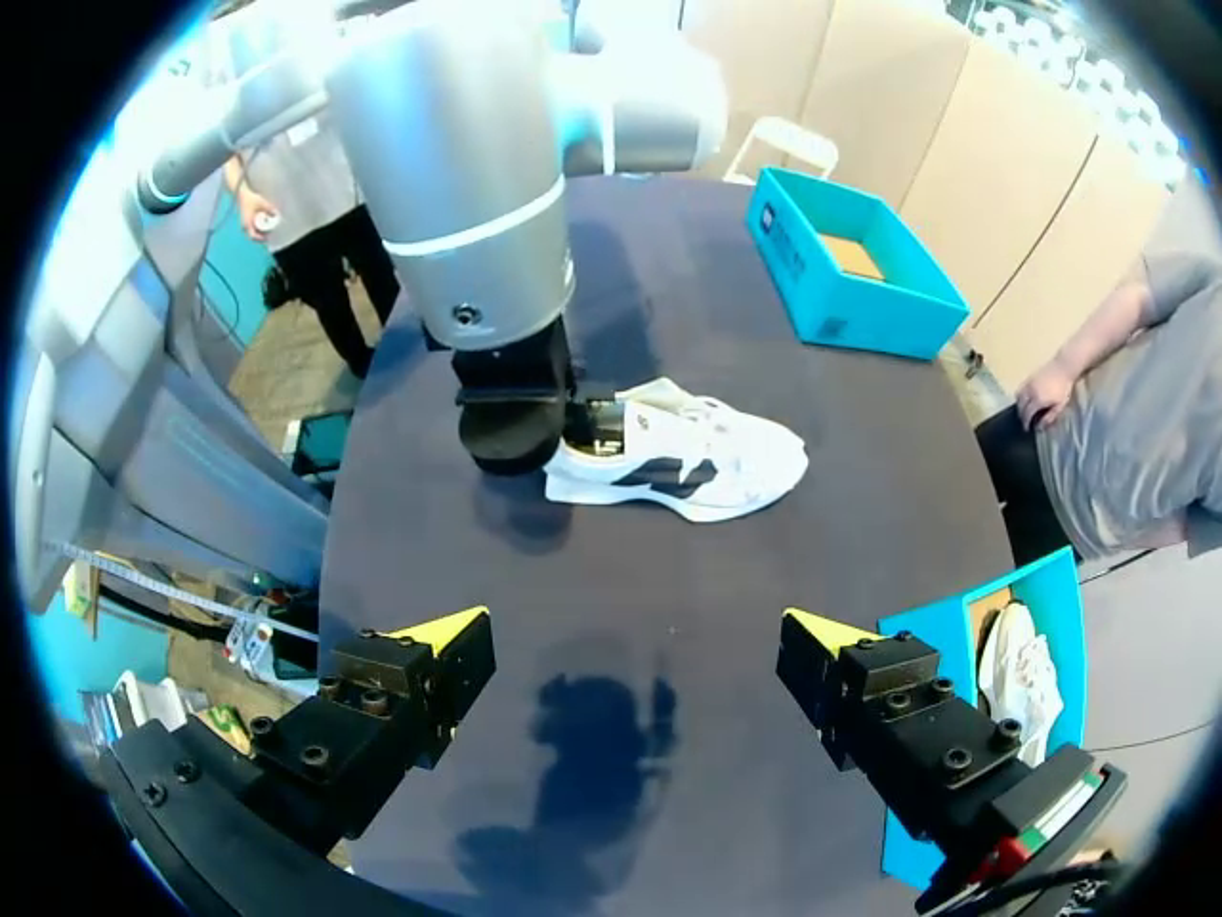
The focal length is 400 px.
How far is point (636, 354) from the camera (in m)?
0.516
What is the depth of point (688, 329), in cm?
54.3
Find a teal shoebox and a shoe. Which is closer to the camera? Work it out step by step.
Teal shoebox: pixel (854, 239), depth ~ 72.1 cm
Shoe: pixel (715, 463), depth ~ 38.0 cm
Comparison: 38.0 < 72.1
Answer: shoe
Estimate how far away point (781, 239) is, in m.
0.563
